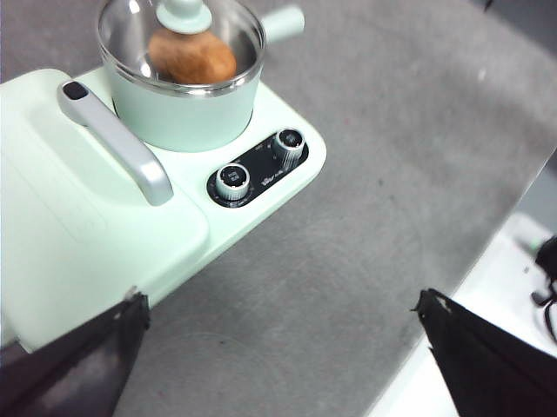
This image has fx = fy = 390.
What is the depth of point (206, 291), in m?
0.408
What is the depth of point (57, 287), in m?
0.300
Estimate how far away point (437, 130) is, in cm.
60.1
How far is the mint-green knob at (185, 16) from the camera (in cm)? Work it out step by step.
True size ≈ 4.9 cm
Edges: (157, 16), (211, 16)
Apparent size = 211 − 157 = 54 px
Distance from the camera = focal length × true size / apparent size = 390 × 4.9 / 54 = 35.4 cm
